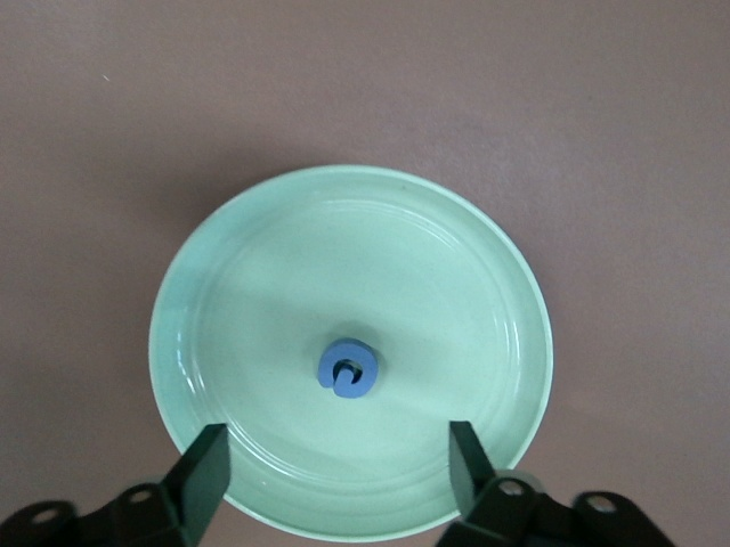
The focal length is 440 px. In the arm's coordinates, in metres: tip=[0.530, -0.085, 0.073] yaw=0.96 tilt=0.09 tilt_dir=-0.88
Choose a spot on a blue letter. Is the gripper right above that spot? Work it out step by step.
Blue letter: pixel (348, 368)
Going straight down, the gripper lands at: (348, 364)
Gap right in the image ≈ 0.000 m
Gap up in the image ≈ -0.003 m
Image right, in the arm's axes = (cos(yaw), sin(yaw)) = (cos(0.96), sin(0.96)) = (0.574, 0.819)
Image up, in the arm's axes = (-sin(yaw), cos(yaw)) = (-0.819, 0.574)
Move = gap right × image right + gap up × image up = 0.000 × (0.574, 0.819) + (-0.003) × (-0.819, 0.574) = (0.002, -0.002) m
New position = tip + move = (0.530, -0.085) + (0.002, -0.002) = (0.532, -0.087) m
Distance to move = √(0.002² + (-0.002)²) = 0.003 m
Lined up (within 0.02 m)? 0.003 < 0.02, so yes
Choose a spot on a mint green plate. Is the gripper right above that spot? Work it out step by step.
Mint green plate: pixel (456, 296)
Going straight down, the gripper lands at: (348, 364)
Gap right in the image ≈ 0.056 m
Gap up in the image ≈ 0.033 m
Image right, in the arm's axes = (cos(yaw), sin(yaw)) = (cos(0.96), sin(0.96)) = (0.574, 0.819)
Image up, in the arm's axes = (-sin(yaw), cos(yaw)) = (-0.819, 0.574)
Move = gap right × image right + gap up × image up = 0.056 × (0.574, 0.819) + 0.033 × (-0.819, 0.574) = (0.005, 0.065) m
New position = tip + move = (0.530, -0.085) + (0.005, 0.065) = (0.535, -0.020) m
Distance to move = √(0.005² + 0.065²) = 0.065 m
Lined up (within 0.02 m)? 0.065 ≥ 0.02, so no
